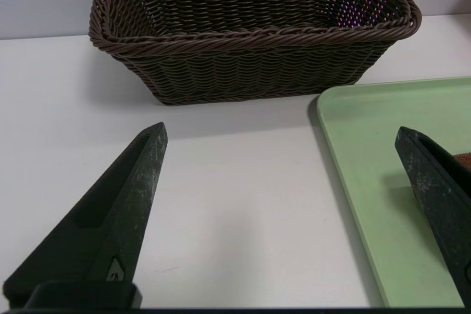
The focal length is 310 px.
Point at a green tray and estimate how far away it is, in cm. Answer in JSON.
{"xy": [456, 107], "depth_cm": 34.4}
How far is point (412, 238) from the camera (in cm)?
24.7
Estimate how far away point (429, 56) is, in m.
0.412
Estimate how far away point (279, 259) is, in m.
0.238
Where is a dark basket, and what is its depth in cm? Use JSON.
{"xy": [296, 31], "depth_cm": 26.1}
